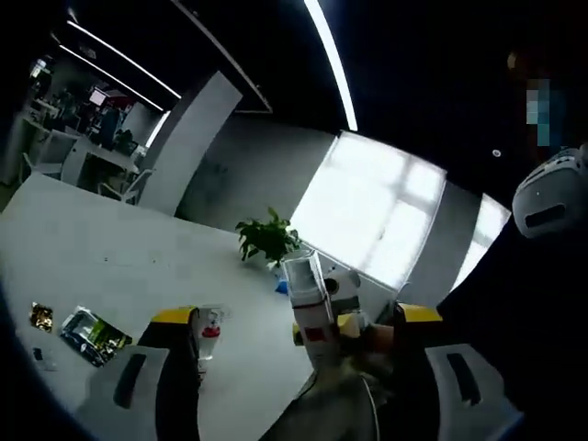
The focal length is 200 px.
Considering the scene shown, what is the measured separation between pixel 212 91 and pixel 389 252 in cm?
341.4

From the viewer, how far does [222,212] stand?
3.117 m

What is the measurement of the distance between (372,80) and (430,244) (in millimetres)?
2088

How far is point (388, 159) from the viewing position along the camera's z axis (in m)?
2.439

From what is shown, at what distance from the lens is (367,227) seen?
7.865ft

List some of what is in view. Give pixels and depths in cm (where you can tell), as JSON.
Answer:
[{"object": "green packet", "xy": [92, 333]}, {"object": "white table", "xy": [110, 266]}, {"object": "potted plant", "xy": [266, 239], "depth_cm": 107.0}]

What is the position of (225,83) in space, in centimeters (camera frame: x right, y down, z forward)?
(-114.4, -217.7, 236.3)

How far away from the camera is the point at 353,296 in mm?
262

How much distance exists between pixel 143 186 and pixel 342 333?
3.081m

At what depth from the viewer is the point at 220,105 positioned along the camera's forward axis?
2.545 m

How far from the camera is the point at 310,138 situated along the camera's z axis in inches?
113.53

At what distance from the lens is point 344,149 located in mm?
2691

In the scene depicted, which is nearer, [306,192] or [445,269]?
[445,269]

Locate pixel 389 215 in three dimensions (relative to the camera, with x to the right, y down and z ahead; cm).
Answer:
(117.9, -6.6, 232.0)

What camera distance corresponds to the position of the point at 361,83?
181.4 centimetres

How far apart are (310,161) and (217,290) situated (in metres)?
2.493
